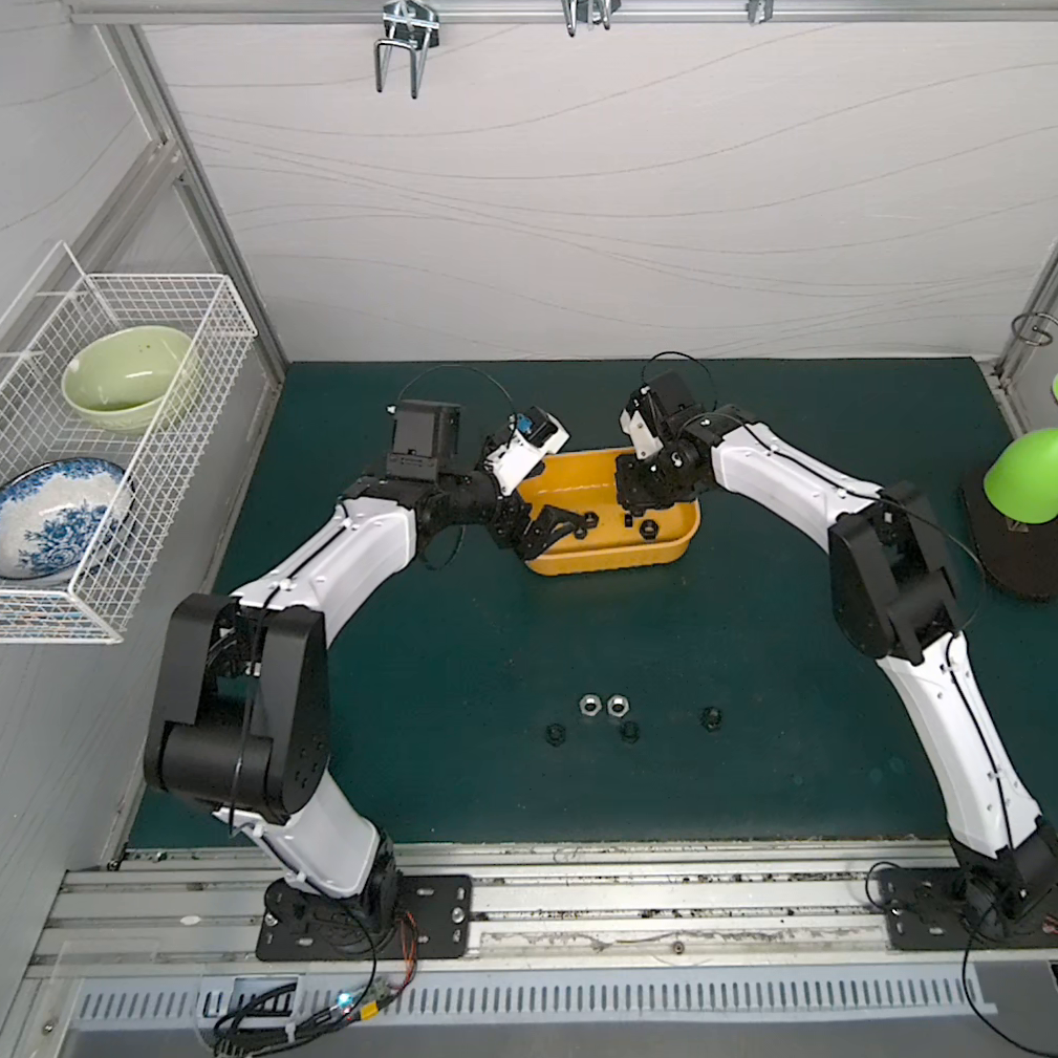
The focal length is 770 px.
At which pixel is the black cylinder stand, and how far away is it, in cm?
(1046, 559), 99.8 cm
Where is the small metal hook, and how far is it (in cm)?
(759, 6), 79.1 cm
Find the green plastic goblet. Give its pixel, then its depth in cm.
(1035, 477), 80.3 cm
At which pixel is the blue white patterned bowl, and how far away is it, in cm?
(48, 523), 65.5 cm
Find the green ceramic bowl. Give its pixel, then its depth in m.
(117, 380), 0.732 m
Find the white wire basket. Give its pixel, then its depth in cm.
(46, 491), 64.9 cm
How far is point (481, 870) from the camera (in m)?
0.787
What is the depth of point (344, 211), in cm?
105.3
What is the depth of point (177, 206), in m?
0.999
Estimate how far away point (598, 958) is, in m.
0.726
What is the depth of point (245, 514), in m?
1.067
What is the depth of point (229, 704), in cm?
49.0
